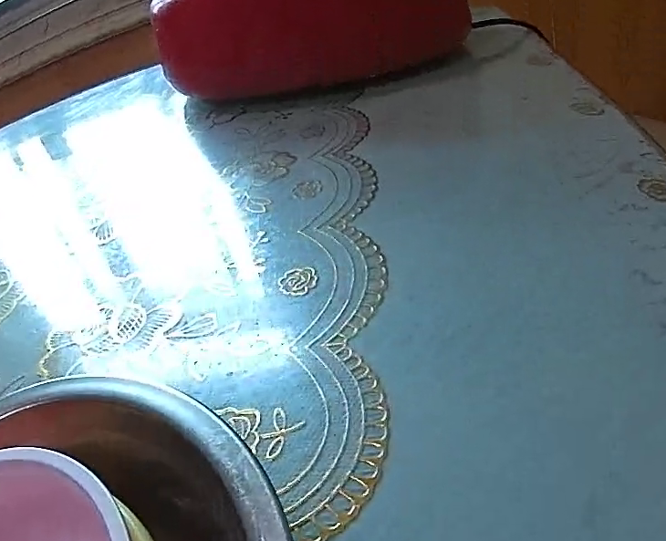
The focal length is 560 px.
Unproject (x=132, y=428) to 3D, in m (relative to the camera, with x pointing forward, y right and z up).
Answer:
(0.154, -0.060, -0.045)

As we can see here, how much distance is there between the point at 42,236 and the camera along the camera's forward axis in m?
0.410

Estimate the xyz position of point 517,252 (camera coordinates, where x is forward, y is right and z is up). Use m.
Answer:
(0.269, 0.091, 0.013)

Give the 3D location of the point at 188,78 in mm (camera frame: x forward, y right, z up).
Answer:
(524, -135, 198)

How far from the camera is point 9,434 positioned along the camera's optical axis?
0.166 meters

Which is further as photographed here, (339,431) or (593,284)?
(593,284)

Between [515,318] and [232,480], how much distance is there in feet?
0.495

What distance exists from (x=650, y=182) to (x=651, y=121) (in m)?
1.283

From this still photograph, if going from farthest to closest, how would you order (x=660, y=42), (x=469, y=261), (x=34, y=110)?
(x=34, y=110) > (x=660, y=42) > (x=469, y=261)

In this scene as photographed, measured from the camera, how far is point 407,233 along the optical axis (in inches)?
11.67

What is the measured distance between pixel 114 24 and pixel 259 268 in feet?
4.229

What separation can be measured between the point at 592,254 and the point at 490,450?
0.419 ft

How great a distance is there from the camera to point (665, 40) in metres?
1.236

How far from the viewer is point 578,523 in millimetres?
155

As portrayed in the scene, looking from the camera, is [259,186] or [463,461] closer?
[463,461]

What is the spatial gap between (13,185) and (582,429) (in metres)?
0.591

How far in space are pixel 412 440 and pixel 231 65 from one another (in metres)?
0.411

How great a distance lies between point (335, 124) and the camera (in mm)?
434

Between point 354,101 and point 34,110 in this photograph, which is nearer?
point 354,101

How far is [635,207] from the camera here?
0.938ft

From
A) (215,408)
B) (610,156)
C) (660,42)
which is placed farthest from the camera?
(660,42)

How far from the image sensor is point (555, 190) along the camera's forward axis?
1.012ft

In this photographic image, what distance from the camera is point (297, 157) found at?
0.398 metres
